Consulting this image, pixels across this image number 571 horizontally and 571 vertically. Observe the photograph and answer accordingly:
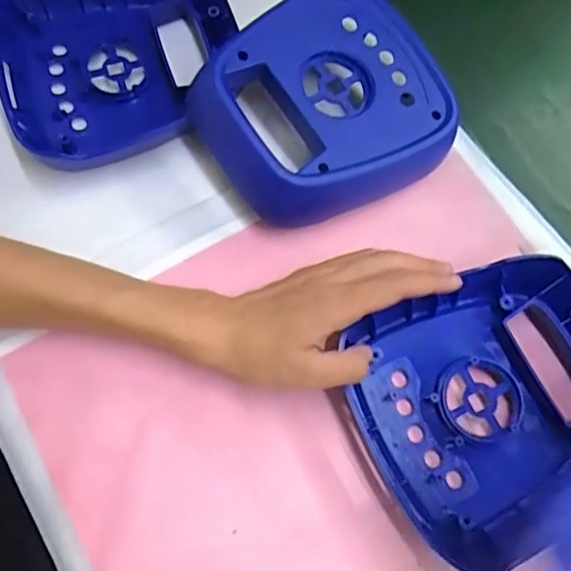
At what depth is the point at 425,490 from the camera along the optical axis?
37.2 centimetres

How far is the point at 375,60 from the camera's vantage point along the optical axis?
0.425 metres

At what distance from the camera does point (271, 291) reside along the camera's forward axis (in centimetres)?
36.0

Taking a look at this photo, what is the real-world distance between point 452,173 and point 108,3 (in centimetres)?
31.4

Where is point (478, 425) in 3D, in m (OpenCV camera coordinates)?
(0.127, 0.092, 0.382)

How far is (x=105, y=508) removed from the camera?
1.174 feet

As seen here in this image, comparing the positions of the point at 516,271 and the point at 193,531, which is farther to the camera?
the point at 516,271

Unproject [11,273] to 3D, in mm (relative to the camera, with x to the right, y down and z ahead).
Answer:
(-164, -7, 331)

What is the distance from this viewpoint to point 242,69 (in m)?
0.389

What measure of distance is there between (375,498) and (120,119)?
0.329 m

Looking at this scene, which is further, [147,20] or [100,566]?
[147,20]

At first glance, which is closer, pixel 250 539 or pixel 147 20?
pixel 250 539

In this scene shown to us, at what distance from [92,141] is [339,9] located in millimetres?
215

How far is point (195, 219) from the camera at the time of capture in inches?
16.34

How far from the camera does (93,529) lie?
354 mm

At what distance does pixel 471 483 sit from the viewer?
0.375m

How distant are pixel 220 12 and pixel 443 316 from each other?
0.982 feet

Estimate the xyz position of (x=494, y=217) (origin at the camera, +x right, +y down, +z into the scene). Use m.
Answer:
(0.158, -0.052, 0.437)

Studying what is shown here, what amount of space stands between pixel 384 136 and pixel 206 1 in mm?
196

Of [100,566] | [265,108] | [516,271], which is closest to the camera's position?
[100,566]

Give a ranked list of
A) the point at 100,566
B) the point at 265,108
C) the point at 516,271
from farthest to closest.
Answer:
the point at 265,108, the point at 516,271, the point at 100,566

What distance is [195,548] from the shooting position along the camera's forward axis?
1.161 feet

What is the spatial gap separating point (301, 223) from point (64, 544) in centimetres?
26.3
